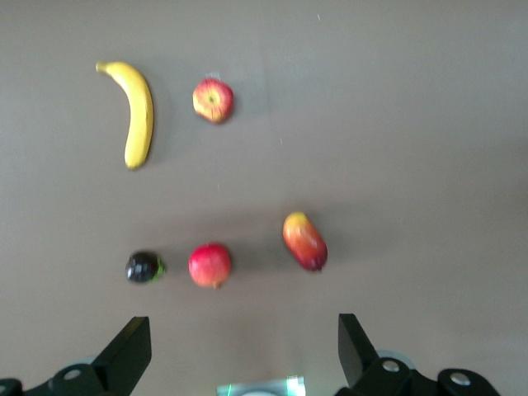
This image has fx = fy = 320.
> To touch the elongated red-yellow fruit @ (303, 239) and then the apple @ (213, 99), should the gripper travel to the left or right?
A: left
B: right
A: left
> Suppose you tipped the photo onto its side so its top edge faced right. Which of the apple or the elongated red-yellow fruit @ (303, 239) would sit nearer the left edge?
A: the elongated red-yellow fruit
B: the apple
A: the elongated red-yellow fruit
> Putting the apple and the elongated red-yellow fruit @ (303, 239) in a lunchbox without changing their sideways order in the image, on which side does the elongated red-yellow fruit @ (303, 239) end up: left or right?
A: right
B: left
A: right
